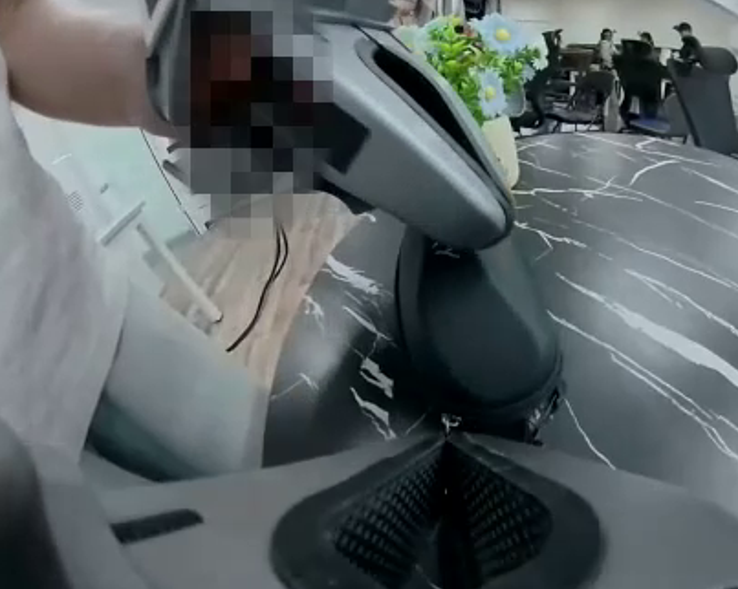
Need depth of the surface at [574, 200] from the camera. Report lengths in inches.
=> The estimated depth of the surface at [574, 200] from the camera is 8.5 inches.
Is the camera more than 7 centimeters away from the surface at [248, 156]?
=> yep
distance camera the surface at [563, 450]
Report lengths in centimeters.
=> The surface at [563, 450] is at a depth of 8.8 centimeters.
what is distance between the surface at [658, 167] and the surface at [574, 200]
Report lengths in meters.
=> Straight-line distance, the surface at [658, 167] to the surface at [574, 200]: 0.198 meters.
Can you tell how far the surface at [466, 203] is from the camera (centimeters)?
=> The surface at [466, 203] sits 8.4 centimeters from the camera.
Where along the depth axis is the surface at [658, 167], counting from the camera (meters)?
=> Seen from the camera, the surface at [658, 167] lies at a depth of 0.222 meters.
